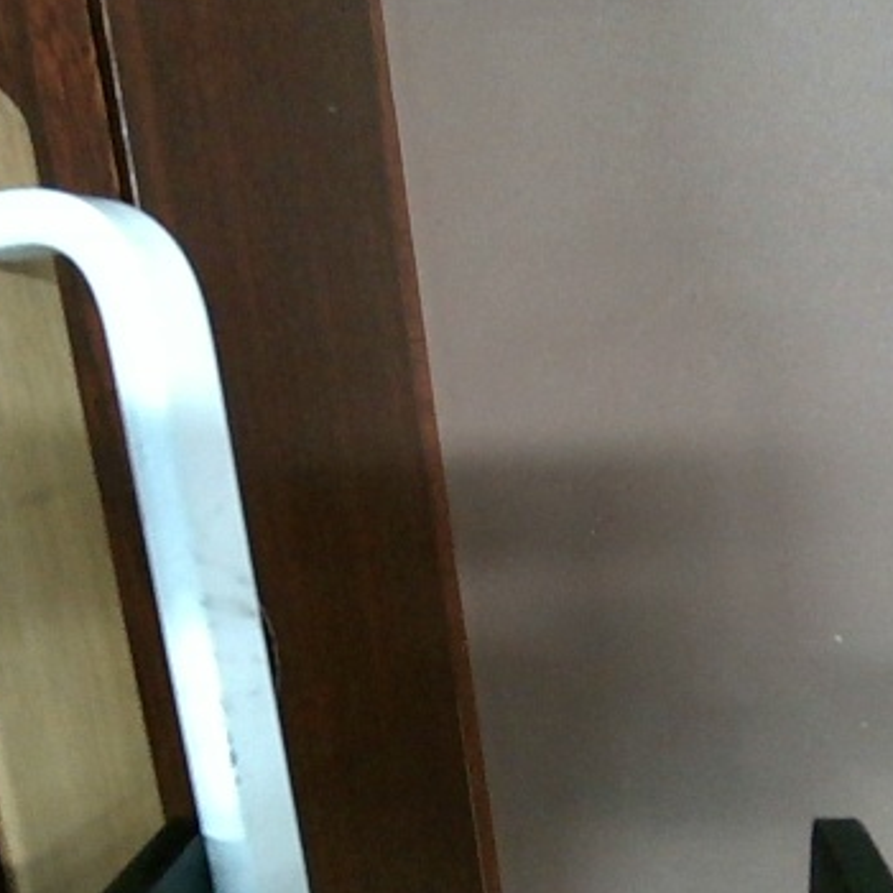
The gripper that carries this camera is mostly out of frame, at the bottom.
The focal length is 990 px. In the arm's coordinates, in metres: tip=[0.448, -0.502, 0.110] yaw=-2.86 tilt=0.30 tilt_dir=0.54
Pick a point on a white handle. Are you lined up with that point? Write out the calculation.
White handle: at (141, 279)
Where the gripper would land: (668, 651)
Error right in the image ≈ -0.035 m
Error up in the image ≈ 0.096 m
Image right, in the arm's axes = (cos(yaw), sin(yaw)) = (cos(-2.86), sin(-2.86)) = (-0.961, -0.278)
Image up, in the arm's axes = (-sin(yaw), cos(yaw)) = (0.278, -0.961)
Move = error right * image right + error up * image up = -0.035 * (-0.961, -0.278) + 0.096 * (0.278, -0.961) = (0.060, -0.083) m
Target = tip + move = (0.448, -0.502) + (0.060, -0.083) = (0.508, -0.585) m
Distance to move = sqrt(0.060^2 + (-0.083)^2) = 0.102 m
Lined up (within 0.02 m)? 0.102 >= 0.02, so no
